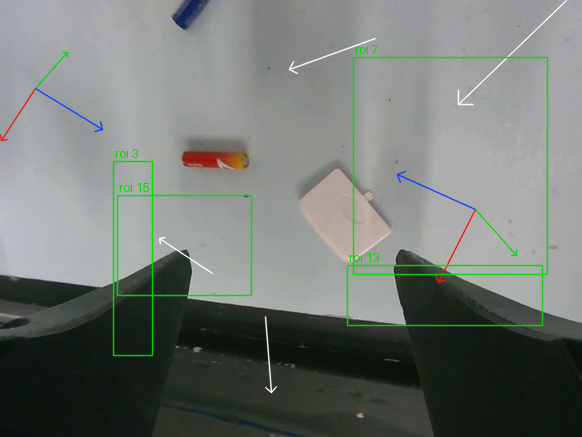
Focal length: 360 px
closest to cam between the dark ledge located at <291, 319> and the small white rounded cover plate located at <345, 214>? small white rounded cover plate
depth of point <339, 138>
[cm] 20.2
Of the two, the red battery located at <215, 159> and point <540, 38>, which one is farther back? red battery located at <215, 159>
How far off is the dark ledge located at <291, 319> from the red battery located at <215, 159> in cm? 12.7
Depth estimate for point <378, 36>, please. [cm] 18.3
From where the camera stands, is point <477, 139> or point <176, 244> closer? point <477, 139>
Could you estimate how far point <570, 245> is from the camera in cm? 18.1
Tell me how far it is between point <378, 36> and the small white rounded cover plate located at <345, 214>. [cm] 9.7
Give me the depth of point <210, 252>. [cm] 25.0
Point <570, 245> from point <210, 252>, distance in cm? 21.3
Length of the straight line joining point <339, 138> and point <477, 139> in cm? 7.2
